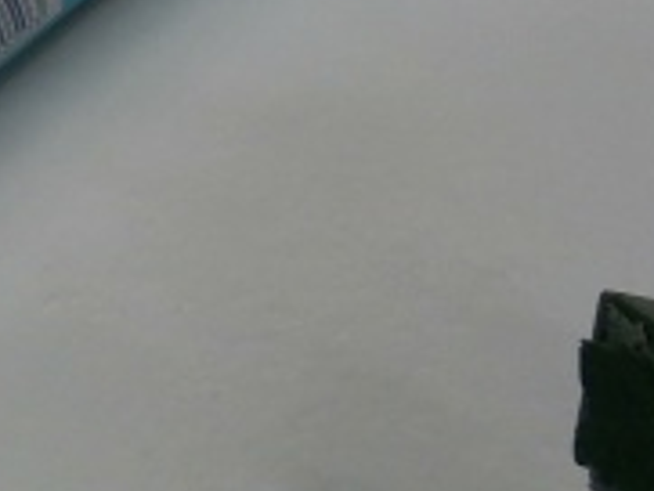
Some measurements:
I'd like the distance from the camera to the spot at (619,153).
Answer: Roughly 197 mm.
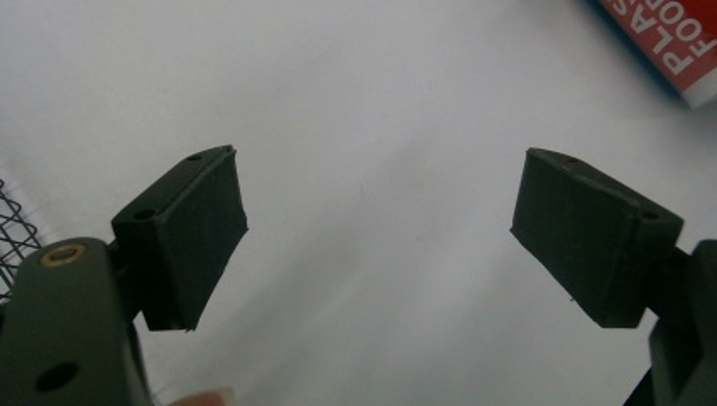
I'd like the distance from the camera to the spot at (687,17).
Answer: Roughly 181 mm.
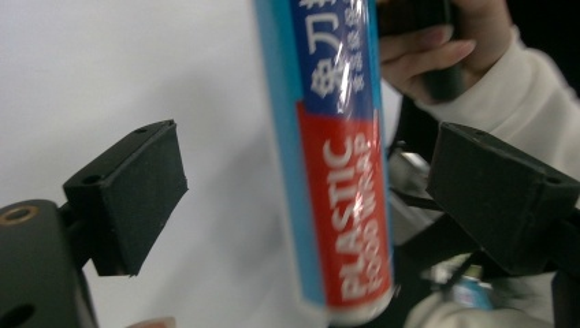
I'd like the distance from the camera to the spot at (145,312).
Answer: Roughly 174 mm.
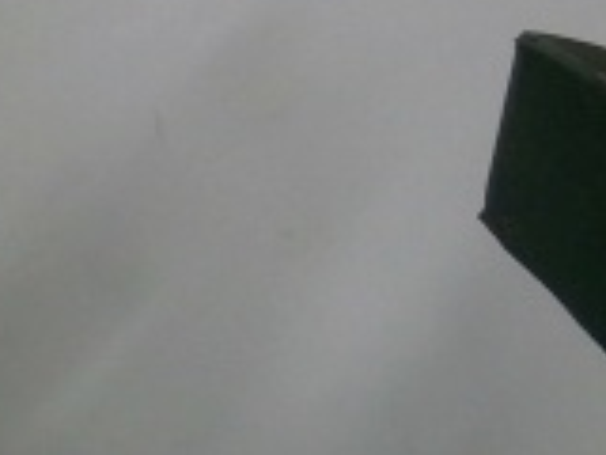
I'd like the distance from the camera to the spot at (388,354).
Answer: Roughly 160 mm.
